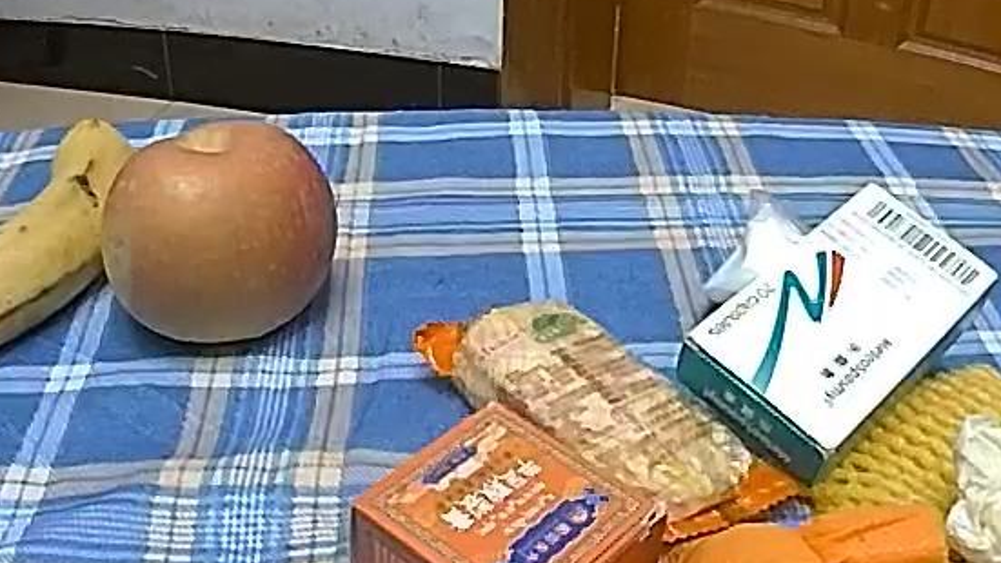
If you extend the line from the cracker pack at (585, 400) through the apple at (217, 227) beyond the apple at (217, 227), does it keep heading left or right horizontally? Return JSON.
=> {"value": "left"}
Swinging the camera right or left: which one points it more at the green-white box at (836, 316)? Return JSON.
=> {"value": "right"}
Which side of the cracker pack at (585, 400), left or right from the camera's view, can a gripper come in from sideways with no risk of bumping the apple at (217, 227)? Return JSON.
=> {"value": "right"}
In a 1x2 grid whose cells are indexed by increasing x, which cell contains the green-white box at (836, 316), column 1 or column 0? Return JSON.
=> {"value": "column 1"}
